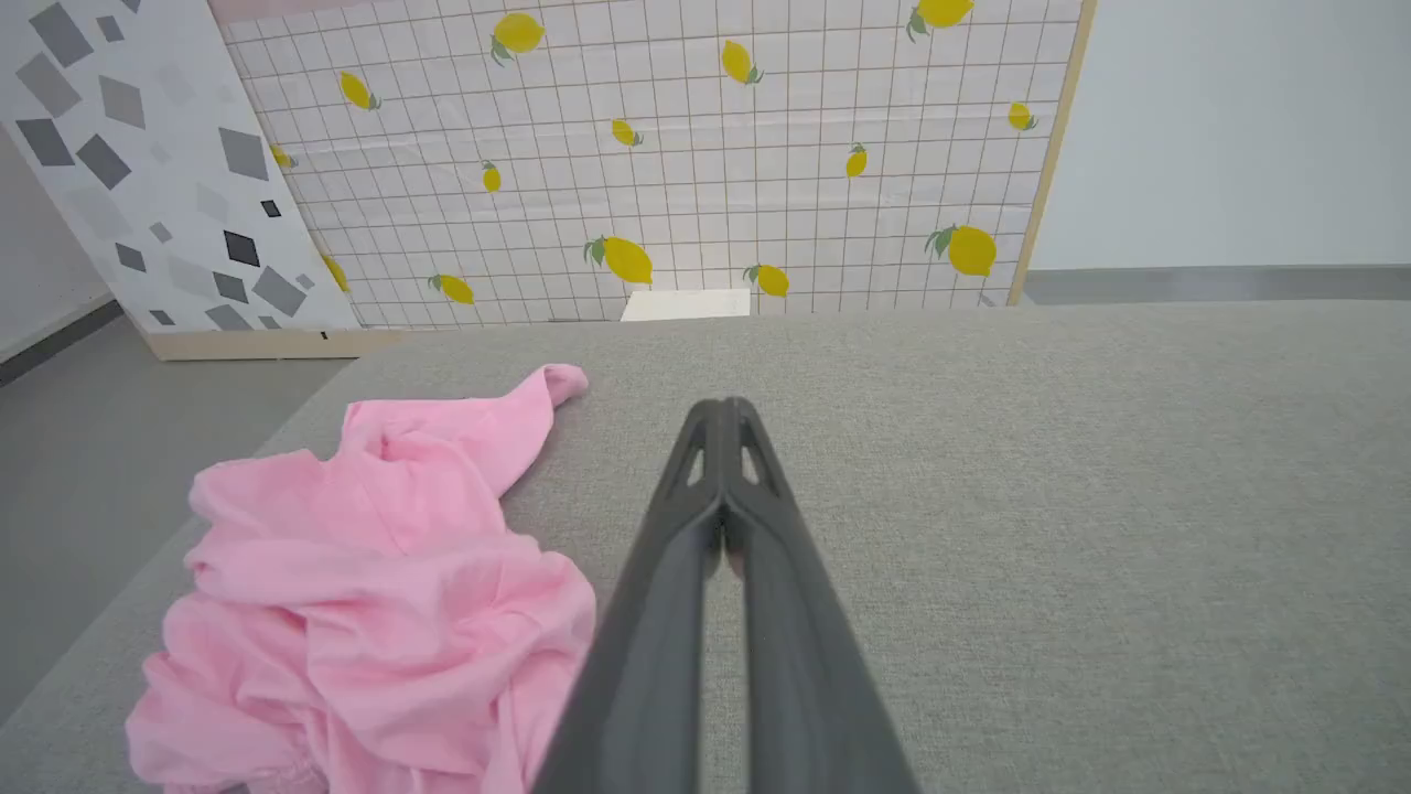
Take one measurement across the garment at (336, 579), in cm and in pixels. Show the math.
Real size ≈ 14.4 cm
Opposite edges: (194, 579), (584, 579)
Apparent size = 584 − 194 = 390 px
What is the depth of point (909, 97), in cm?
77.5
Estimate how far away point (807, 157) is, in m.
0.834
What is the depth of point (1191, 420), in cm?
30.6
